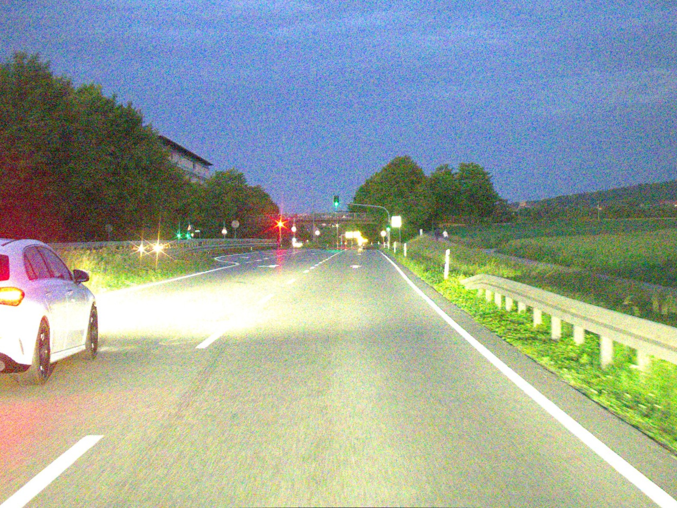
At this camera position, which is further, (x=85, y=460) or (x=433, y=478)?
(x=85, y=460)

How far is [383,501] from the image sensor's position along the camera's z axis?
8242 mm

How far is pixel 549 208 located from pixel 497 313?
12500 mm

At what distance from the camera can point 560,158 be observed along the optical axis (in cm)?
1457

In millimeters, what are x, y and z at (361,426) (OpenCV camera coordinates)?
(180, 1331, 11233)

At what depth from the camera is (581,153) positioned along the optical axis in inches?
576

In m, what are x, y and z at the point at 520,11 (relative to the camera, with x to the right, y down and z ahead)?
(1.83, -2.43, 14.56)

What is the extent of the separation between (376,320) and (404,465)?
1555 centimetres

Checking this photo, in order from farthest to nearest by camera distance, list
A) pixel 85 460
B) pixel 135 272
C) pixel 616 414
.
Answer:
pixel 135 272
pixel 616 414
pixel 85 460

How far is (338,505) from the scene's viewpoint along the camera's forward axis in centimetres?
809

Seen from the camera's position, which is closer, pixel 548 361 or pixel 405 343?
pixel 548 361

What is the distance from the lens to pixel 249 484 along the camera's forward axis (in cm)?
868

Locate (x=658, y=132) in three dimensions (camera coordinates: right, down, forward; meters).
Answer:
(3.20, -1.21, 14.47)

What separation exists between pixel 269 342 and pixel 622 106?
6.77 metres

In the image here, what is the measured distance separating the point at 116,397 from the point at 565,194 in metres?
4.94

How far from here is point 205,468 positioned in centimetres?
926

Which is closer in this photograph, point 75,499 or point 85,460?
point 75,499

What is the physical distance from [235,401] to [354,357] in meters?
4.63

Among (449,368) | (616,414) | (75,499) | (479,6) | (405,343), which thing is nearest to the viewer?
(75,499)

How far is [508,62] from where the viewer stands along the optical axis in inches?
583

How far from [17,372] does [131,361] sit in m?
4.06

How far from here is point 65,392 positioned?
13.4 m

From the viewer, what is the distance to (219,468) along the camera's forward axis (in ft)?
30.5
